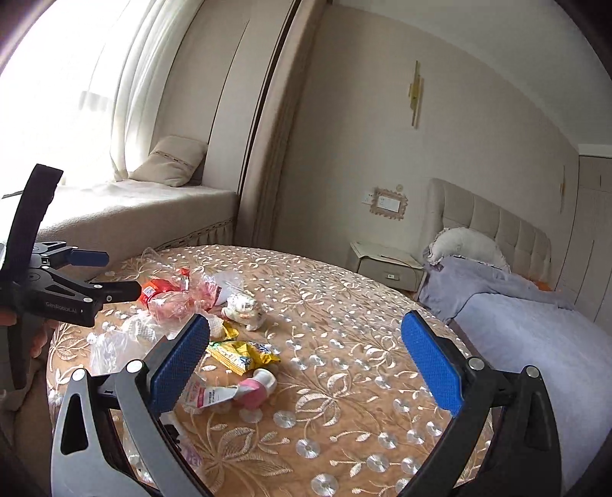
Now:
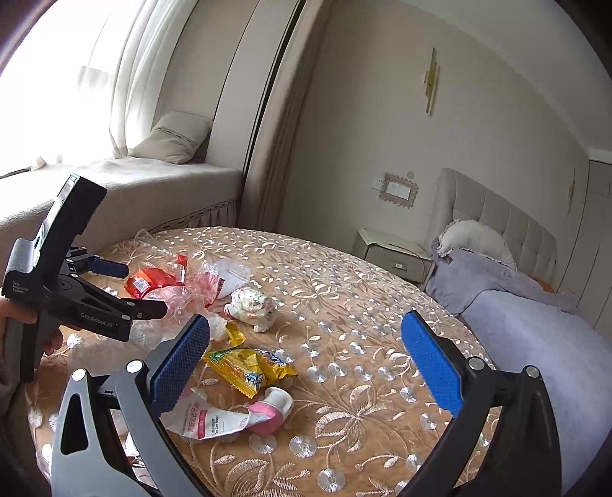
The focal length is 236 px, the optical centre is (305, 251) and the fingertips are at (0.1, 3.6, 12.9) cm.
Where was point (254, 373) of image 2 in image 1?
[243, 356]
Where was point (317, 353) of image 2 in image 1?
[300, 347]
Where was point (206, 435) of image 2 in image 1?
[204, 404]
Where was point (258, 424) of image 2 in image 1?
[246, 394]
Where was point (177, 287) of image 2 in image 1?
[180, 292]
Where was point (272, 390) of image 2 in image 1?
[259, 371]
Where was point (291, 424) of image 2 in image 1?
[275, 402]
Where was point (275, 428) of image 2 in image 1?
[261, 401]
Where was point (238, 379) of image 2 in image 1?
[231, 361]
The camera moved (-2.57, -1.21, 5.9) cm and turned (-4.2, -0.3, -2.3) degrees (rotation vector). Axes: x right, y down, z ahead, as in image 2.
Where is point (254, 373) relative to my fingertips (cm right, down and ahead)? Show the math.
In image 1: (243, 356)
Lens distortion: significant, but it mostly cancels in the depth
Corrected for the turn = (243, 356) rotated by (4.2, 0.3, 2.3) degrees = (242, 333)
Disparity in y = 333 − 373 = -40 px
Pixels from centre = 333 − 251 = 82 px
Depth = (focal length × move down − pixels from centre × move ahead) ÷ disparity = (236 × (-1.21) − 82 × 5.9) ÷ (-40) = (-285.56 − 483.8) ÷ (-40) = -769.36 ÷ (-40) = 19.2 cm
Right of the camera ≈ -4.7 cm
Down from the camera ≈ 11.2 cm
From the fingertips = (right, down, depth) − fingertips = (-4.7, 11.2, 19.2) − (0.1, 3.6, 12.9) = (-4.8, 7.6, 6.3) cm
Between the fingers? no
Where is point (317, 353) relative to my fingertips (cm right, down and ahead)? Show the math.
In image 1: (300, 347)
Lens distortion: small
Corrected for the turn = (300, 347) rotated by (4.2, 0.3, 2.3) degrees = (298, 327)
Disparity in y = 327 − 353 = -26 px
Pixels from centre = 327 − 251 = 76 px
Depth = (focal length × move down − pixels from centre × move ahead) ÷ disparity = (236 × (-1.21) − 76 × 5.9) ÷ (-26) = (-285.56 − 448.4) ÷ (-26) = -733.96 ÷ (-26) = 28.2 cm
Right of the camera ≈ 1.6 cm
Down from the camera ≈ 13.2 cm
From the fingertips = (right, down, depth) − fingertips = (1.6, 13.2, 28.2) − (0.1, 3.6, 12.9) = (1.5, 9.6, 15.3) cm
Between the fingers? no
